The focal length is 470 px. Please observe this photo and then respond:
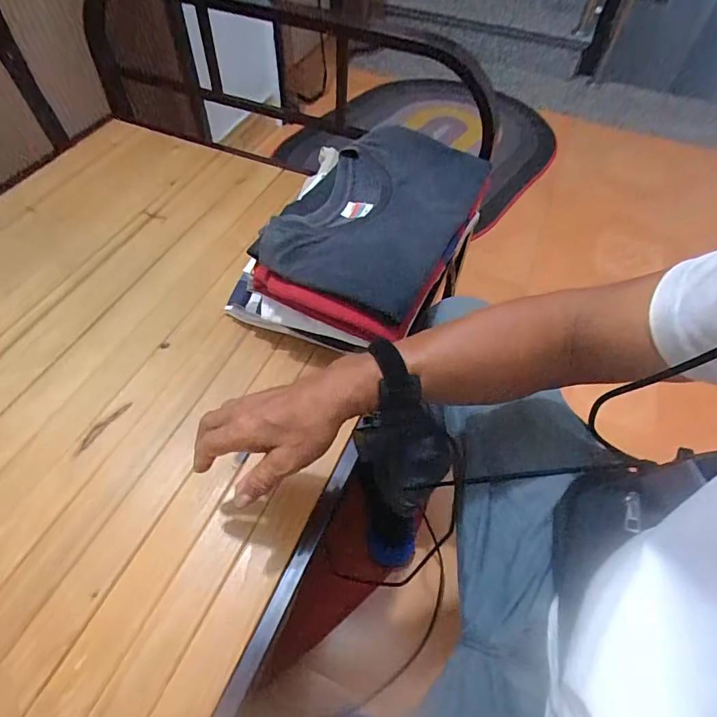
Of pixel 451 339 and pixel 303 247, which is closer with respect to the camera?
pixel 451 339

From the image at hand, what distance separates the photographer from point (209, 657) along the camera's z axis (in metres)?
0.45

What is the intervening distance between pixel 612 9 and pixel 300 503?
6.873ft

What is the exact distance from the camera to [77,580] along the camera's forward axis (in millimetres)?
487

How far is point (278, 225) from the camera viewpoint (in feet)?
2.07

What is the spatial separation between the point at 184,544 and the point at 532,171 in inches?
67.60

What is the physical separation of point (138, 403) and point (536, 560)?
0.51 meters

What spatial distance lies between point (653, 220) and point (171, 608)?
1813 millimetres

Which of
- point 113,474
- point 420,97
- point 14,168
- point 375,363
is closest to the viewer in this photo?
point 375,363

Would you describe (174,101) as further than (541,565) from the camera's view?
Yes

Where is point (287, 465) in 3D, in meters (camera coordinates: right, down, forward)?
(-0.061, 0.091, 0.401)

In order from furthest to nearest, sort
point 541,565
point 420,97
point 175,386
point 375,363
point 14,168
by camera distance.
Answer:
point 420,97 > point 14,168 > point 175,386 > point 541,565 > point 375,363

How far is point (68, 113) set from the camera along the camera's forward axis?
1212 mm

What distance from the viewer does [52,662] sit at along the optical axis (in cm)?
44.1

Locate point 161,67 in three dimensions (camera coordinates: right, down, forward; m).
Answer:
(-0.494, -0.730, 1.179)

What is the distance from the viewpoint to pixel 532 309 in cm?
40.2

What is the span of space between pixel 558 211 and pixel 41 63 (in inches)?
57.86

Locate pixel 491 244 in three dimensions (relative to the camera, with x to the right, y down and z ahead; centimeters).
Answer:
(42.4, -36.1, 149.4)

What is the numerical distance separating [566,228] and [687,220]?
0.51 metres

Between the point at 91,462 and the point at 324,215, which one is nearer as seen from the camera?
the point at 91,462

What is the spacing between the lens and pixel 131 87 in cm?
122.8

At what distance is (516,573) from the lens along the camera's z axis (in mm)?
450

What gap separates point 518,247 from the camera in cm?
150.0
